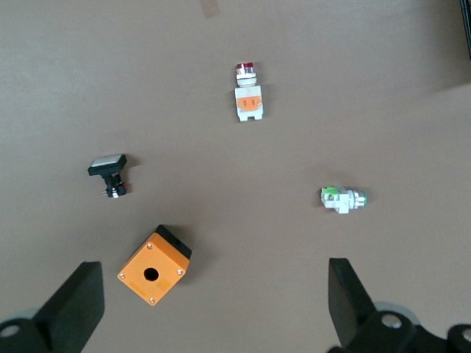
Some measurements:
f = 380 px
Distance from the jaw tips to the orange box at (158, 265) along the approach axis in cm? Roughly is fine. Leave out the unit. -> 38
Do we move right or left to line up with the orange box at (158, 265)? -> left
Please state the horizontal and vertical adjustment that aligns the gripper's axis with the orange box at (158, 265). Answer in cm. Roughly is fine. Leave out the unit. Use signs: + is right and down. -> (-11, 18)
